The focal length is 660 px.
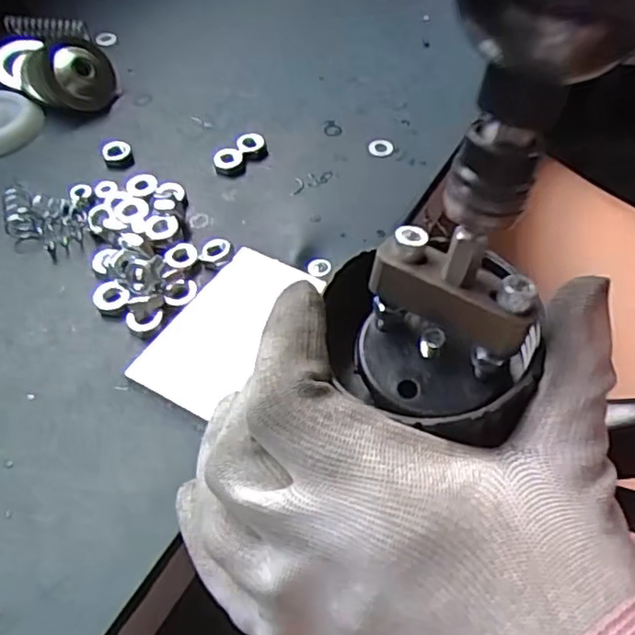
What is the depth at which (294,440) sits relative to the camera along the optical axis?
0.519ft

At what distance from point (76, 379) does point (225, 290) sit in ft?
0.217

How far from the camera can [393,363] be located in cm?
18.9

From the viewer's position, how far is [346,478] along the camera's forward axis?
15.5 centimetres

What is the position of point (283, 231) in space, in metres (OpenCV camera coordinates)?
(-0.015, -0.038, 0.292)

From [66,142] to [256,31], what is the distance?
5.32 inches

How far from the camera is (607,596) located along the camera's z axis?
0.497 ft

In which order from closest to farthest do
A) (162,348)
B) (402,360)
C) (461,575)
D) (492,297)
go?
(461,575) → (492,297) → (402,360) → (162,348)

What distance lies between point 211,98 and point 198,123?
2.3 centimetres

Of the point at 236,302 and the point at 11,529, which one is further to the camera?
the point at 236,302

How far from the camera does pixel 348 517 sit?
0.509 ft

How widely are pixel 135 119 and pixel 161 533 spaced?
0.225m

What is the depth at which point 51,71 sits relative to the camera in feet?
1.117

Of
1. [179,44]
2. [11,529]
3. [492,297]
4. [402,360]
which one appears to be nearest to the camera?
[492,297]

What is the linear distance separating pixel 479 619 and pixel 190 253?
0.189m

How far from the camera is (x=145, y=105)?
357 millimetres

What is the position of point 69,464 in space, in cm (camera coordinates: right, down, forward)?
(-8.6, 5.1, 23.2)

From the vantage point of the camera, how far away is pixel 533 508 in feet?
0.521

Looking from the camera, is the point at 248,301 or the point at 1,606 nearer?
the point at 1,606

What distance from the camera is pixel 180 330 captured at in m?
0.260

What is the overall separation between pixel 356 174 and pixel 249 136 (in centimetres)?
5.8

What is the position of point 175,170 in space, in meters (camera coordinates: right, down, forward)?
(-0.069, -0.071, 0.320)
